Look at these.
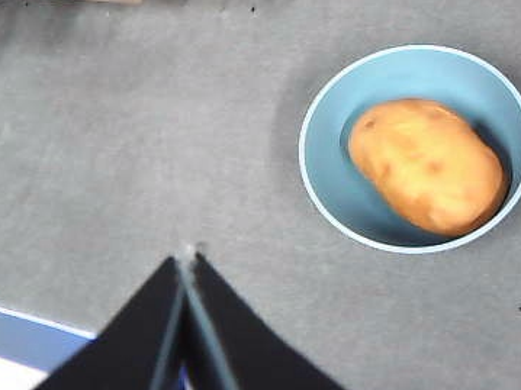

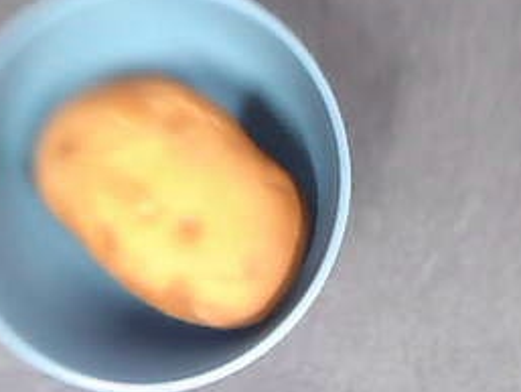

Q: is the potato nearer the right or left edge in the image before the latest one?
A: right
